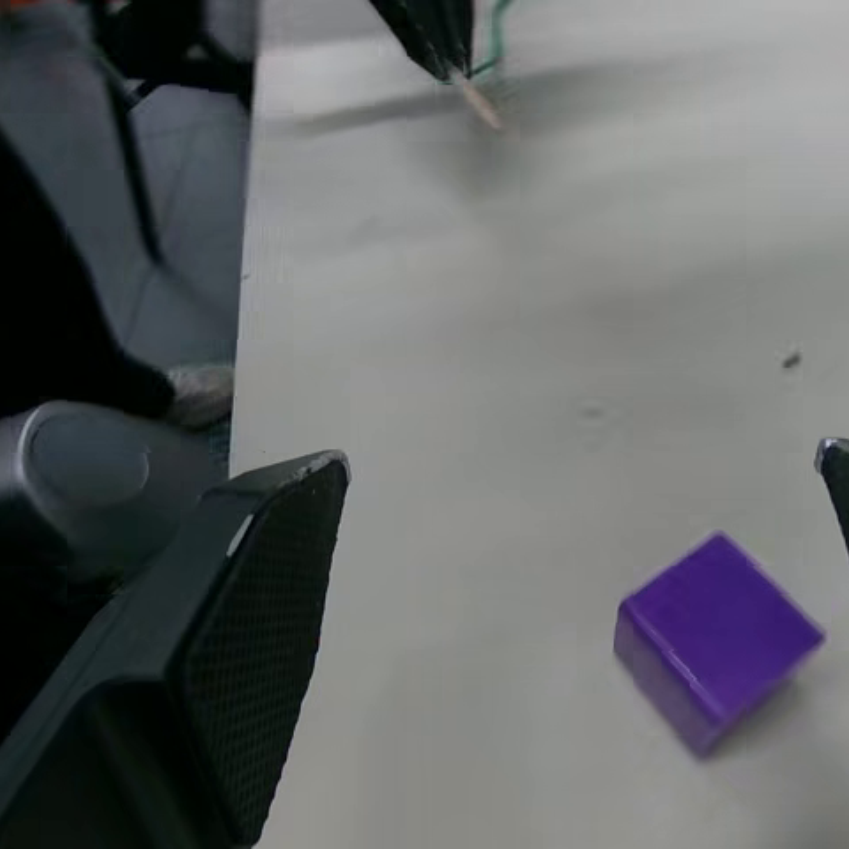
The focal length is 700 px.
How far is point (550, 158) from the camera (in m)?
0.274
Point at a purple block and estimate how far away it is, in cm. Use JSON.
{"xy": [710, 635], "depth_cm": 13.0}
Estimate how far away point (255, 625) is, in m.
0.069
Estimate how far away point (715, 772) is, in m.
0.139
